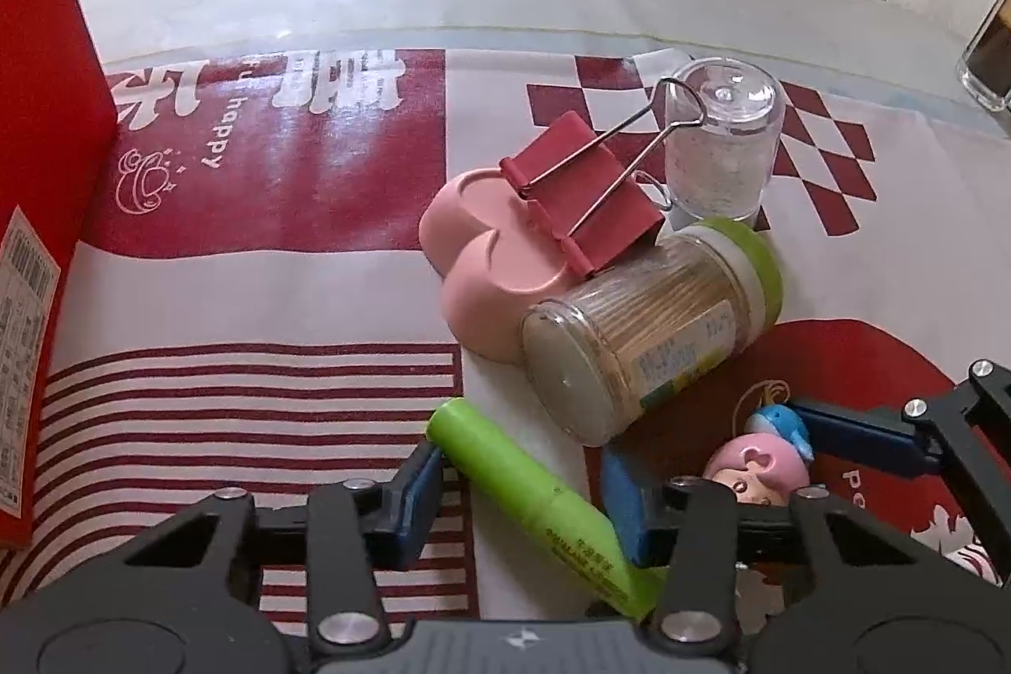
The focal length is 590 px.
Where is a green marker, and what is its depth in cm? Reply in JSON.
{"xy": [555, 516], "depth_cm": 13.9}
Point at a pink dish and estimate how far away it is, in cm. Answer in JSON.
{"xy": [498, 266], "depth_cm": 18.4}
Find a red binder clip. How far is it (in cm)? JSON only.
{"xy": [576, 192], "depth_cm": 18.3}
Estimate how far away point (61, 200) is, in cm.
17.5
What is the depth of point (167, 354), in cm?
17.3
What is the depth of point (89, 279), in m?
0.182
